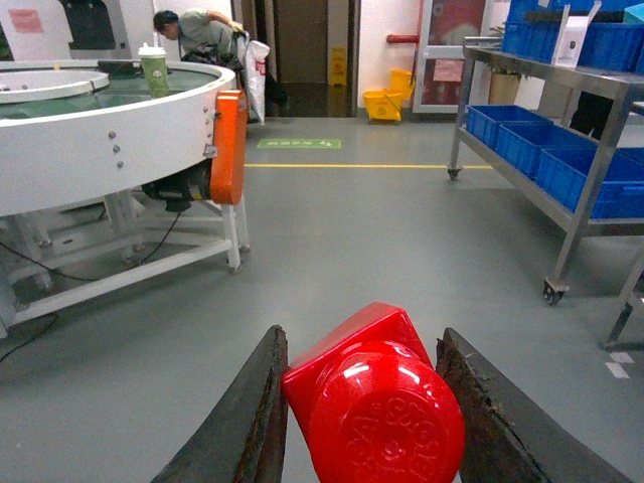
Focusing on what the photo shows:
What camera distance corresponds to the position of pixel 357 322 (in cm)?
9.2

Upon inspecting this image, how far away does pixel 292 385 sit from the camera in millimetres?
74

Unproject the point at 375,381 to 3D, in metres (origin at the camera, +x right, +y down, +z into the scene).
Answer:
(0.008, 0.022, 0.068)

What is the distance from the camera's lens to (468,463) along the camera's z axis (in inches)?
2.51

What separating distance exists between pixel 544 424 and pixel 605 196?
180.6cm

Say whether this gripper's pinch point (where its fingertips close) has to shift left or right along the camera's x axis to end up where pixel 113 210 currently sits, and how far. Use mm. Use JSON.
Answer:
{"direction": "left", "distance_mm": 1007}

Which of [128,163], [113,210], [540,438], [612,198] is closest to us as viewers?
[540,438]

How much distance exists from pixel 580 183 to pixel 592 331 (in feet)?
1.951

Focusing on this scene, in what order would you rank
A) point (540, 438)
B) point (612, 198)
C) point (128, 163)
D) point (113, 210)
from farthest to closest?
point (113, 210)
point (612, 198)
point (128, 163)
point (540, 438)

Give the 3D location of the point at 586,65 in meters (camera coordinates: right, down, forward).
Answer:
(1.185, -0.854, 1.839)

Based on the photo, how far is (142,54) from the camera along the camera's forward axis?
1.367 meters

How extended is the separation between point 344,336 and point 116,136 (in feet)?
4.319

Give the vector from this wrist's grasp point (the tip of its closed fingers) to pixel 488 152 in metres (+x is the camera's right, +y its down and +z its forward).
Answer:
(0.928, -0.603, 2.245)

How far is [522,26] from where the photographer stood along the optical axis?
7.339ft

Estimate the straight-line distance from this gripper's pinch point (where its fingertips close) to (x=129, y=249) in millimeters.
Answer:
2149

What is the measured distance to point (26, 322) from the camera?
163.7 centimetres

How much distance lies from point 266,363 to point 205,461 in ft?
0.083

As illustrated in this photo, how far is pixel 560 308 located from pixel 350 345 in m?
1.938

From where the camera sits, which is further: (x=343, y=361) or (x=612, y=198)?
(x=612, y=198)

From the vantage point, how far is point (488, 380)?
75mm

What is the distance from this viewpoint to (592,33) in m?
1.787

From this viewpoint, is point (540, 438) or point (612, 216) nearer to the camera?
point (540, 438)

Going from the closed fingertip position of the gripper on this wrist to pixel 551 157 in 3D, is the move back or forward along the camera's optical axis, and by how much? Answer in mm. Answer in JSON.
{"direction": "forward", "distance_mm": 1680}

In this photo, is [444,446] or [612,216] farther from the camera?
[612,216]

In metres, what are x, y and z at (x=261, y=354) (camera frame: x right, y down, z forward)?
(-0.014, 0.022, 0.087)

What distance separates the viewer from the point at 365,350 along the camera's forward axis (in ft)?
0.264

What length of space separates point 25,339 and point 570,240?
2.158 m
